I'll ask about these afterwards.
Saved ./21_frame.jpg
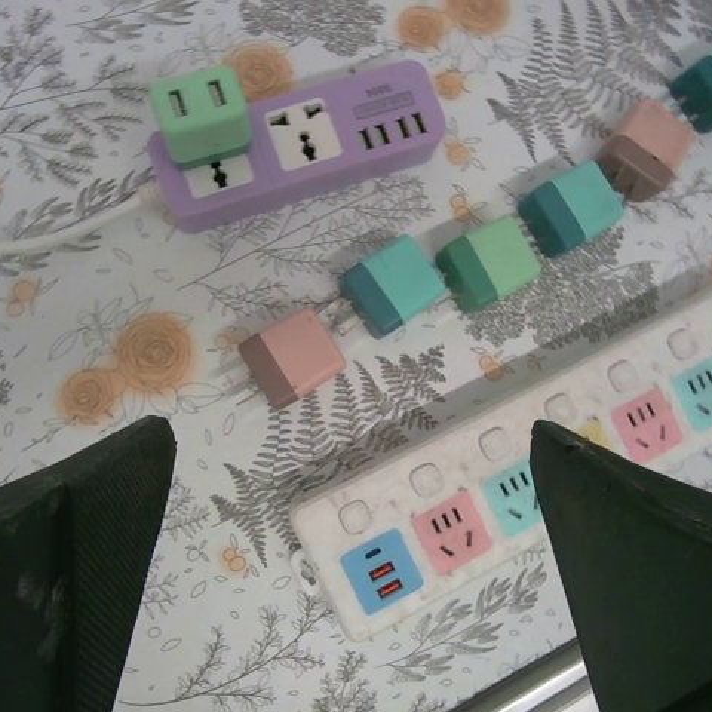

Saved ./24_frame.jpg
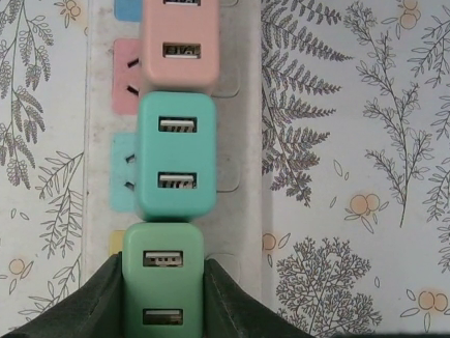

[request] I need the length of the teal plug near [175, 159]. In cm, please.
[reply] approximately 4.1 centimetres
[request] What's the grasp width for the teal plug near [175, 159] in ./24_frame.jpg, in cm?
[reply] approximately 2.6 centimetres
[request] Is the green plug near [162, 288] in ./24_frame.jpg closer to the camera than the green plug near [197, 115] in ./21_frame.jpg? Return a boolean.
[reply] true
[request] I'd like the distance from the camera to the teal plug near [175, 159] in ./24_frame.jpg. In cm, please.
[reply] approximately 12.9 centimetres
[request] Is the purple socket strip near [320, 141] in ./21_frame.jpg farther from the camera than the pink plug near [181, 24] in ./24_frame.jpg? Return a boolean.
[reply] true
